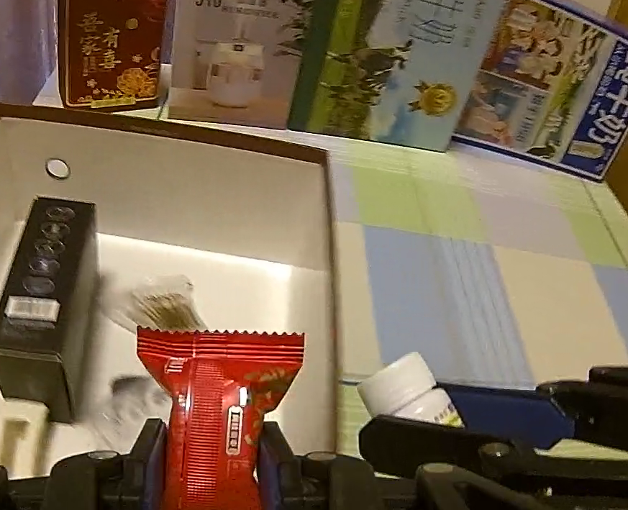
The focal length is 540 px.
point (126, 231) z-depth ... 41.5 cm
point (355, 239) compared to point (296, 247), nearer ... point (296, 247)
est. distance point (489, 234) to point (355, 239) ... 16.5 cm
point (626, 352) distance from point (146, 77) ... 58.3 cm
